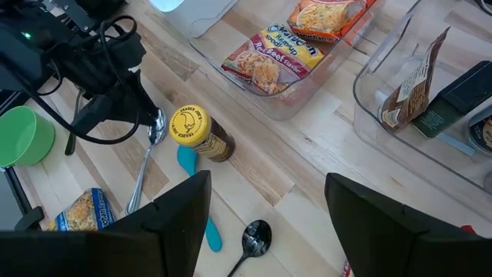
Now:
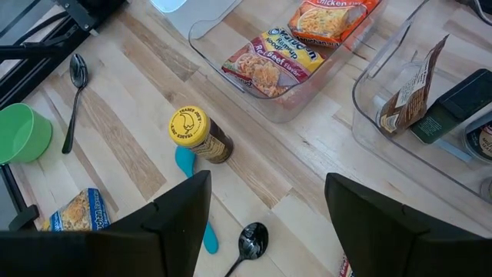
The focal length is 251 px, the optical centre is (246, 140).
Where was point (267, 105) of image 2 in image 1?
[267, 103]
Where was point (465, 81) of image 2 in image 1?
[467, 74]
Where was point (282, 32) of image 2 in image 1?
[281, 29]
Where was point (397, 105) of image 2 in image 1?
[398, 100]
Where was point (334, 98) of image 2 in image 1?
[335, 93]
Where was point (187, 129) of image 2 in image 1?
[188, 128]
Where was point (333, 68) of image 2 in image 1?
[333, 63]
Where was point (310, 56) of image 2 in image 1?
[310, 52]
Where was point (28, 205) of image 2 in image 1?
[33, 206]
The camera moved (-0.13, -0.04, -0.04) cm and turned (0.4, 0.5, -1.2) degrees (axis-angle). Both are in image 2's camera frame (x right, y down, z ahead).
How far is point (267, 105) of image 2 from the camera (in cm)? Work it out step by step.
Match in image 1: (267, 103)
Lens distortion: small
Without the rotation = (267, 103) rotated by (-0.4, -0.5, 1.2) degrees = (266, 105)
Disparity in x = 266 - 267 = -1 px, too small to triangulate
Depth by eye ~ 35.7 cm
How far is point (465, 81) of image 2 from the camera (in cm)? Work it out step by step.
Match in image 1: (467, 74)
Lens distortion: small
Without the rotation = (467, 74) rotated by (-0.4, -0.5, 1.2) degrees = (464, 81)
Disparity in x = 464 - 465 = -1 px, too small to triangulate
Depth by eye ~ 24.5 cm
